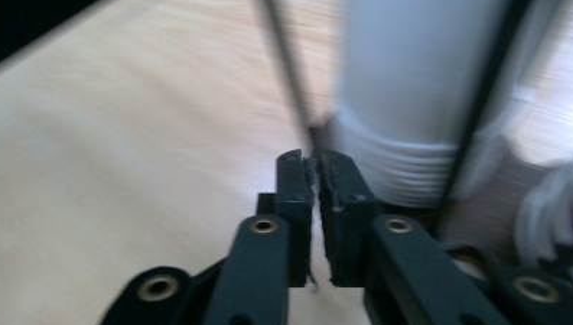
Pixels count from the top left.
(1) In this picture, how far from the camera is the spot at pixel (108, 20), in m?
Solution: 0.37 m
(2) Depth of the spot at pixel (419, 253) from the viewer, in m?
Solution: 0.06 m
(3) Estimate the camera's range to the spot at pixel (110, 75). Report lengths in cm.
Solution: 30 cm
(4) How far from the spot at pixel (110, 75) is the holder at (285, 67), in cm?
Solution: 18 cm
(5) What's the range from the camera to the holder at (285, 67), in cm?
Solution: 24 cm
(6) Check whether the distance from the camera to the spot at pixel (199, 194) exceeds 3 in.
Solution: yep
